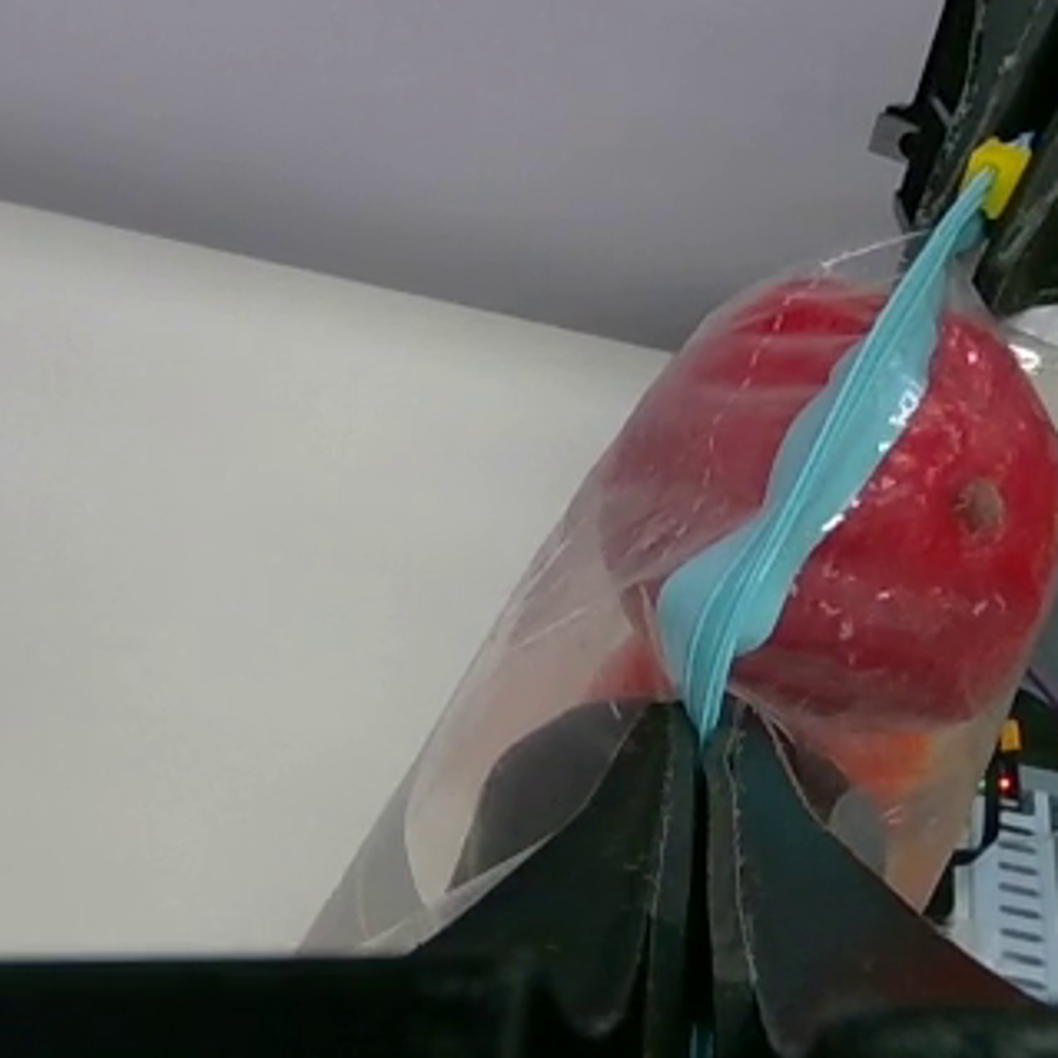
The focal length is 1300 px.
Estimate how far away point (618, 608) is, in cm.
15.6
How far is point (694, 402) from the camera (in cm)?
18.9
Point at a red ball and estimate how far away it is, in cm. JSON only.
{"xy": [923, 595], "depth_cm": 17.5}
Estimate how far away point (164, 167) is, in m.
0.794
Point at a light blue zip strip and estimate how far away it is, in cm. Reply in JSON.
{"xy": [718, 611], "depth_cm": 14.2}
